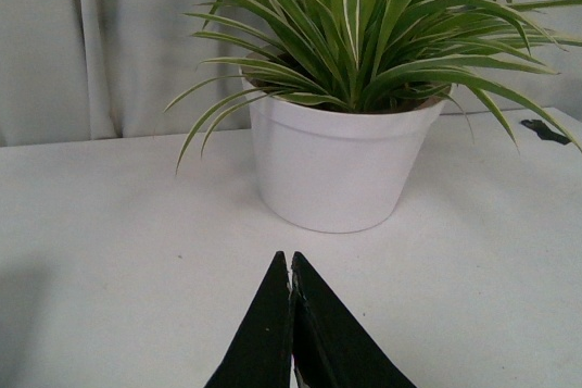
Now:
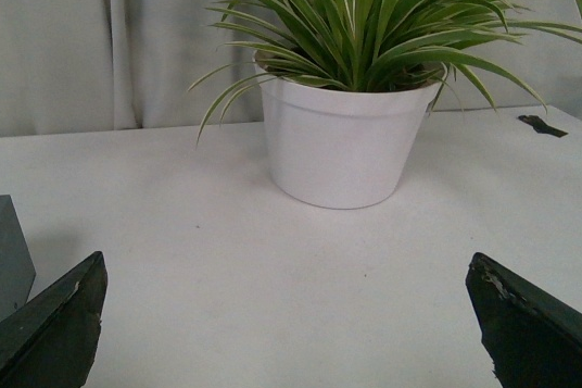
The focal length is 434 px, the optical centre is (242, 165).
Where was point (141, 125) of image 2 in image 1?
[121, 134]
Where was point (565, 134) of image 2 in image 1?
[569, 141]
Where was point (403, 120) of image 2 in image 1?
[406, 141]
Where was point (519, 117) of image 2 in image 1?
[522, 122]
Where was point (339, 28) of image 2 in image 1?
[335, 38]
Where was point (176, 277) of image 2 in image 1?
[155, 320]
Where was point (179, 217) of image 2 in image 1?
[160, 245]
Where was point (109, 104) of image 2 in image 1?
[84, 113]
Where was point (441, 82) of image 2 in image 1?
[447, 98]
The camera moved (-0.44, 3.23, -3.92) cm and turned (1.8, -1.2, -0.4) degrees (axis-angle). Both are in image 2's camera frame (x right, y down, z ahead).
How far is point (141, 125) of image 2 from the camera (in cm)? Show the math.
Match in image 1: (121, 134)
Lens distortion: small
Without the rotation = (121, 134) rotated by (-1.8, 1.2, 0.4) degrees = (131, 147)
Disparity in y = 147 - 125 = 22 px
Pixels from centre = 147 - 165 = -18 px
Depth = (focal length · move down - pixels from centre · move ahead) / disparity = (434 · 3.23 - (-18) · (-3.92)) / 22 = (1401.82 - 70.56) / 22 = 1331.26 / 22 = 60.5 cm
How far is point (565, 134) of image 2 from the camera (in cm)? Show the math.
Match in image 1: (569, 141)
Lens distortion: small
Without the rotation = (569, 141) rotated by (-1.8, 1.2, 0.4) degrees = (583, 157)
Disparity in y = 157 - 134 = 23 px
Pixels from centre = 157 - 165 = -8 px
Depth = (focal length · move down - pixels from centre · move ahead) / disparity = (434 · 3.23 - (-8) · (-3.92)) / 23 = (1401.82 - 31.36) / 23 = 1370.46 / 23 = 59.6 cm
